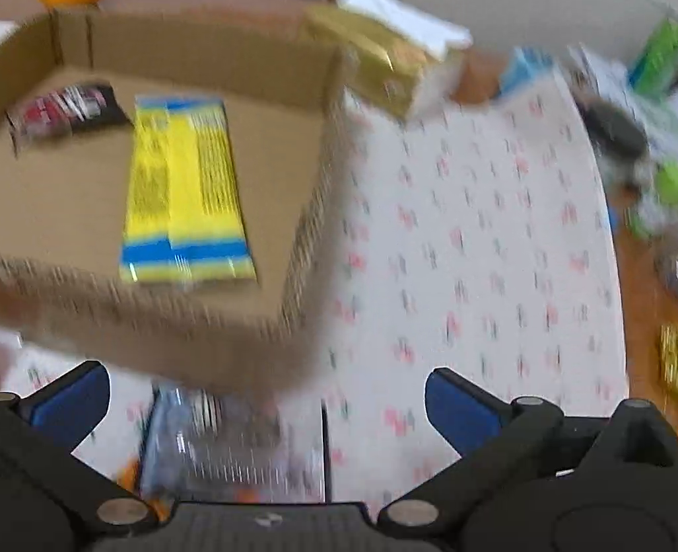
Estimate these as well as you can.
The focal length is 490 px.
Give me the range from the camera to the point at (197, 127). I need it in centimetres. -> 32 cm
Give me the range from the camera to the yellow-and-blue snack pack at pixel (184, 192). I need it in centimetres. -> 27 cm
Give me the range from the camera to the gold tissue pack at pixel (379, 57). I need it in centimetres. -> 39 cm
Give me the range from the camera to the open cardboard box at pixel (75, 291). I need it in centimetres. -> 17 cm
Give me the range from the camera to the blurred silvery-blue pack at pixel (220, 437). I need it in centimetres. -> 22 cm
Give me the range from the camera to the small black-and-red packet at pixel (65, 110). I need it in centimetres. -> 29 cm
